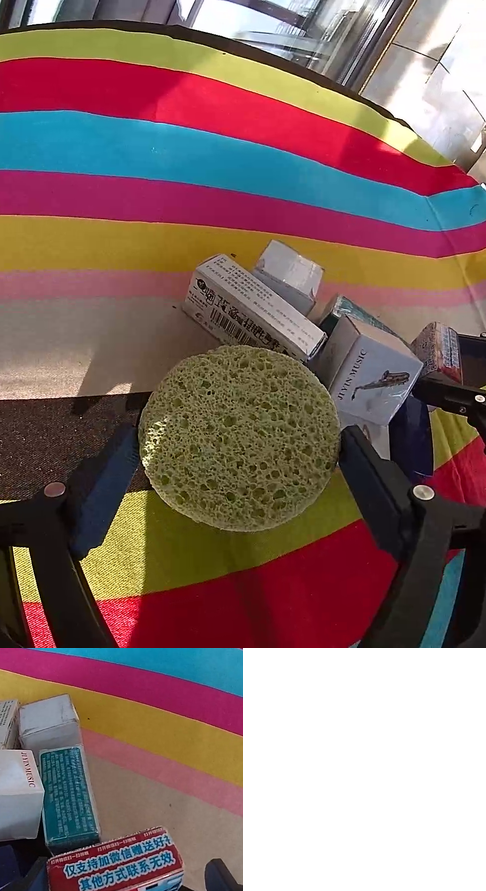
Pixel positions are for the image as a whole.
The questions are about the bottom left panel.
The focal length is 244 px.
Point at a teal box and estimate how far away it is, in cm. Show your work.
Position in the image: (67, 794)
Edge pixels: (43, 802), (93, 795)
Apparent span = √((93 - 43)² + (802 - 795)²) = 50 px
Real span ≈ 2.9 cm
Depth = focal length · real span / apparent span = 244 · 2.9 / 50 = 14.2 cm
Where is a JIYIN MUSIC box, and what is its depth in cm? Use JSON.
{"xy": [4, 794], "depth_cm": 11.1}
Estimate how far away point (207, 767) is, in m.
0.17
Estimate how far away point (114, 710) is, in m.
0.21
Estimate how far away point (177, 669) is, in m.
0.22
